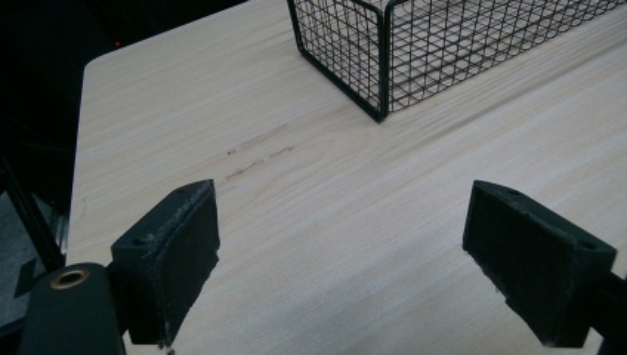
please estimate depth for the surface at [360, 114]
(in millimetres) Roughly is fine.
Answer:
About 250 mm.
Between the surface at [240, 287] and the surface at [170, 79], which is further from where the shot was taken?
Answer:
The surface at [170, 79].
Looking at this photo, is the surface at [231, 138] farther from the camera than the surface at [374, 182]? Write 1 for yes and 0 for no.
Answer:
1
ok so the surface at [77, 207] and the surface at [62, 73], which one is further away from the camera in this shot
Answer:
The surface at [62, 73].
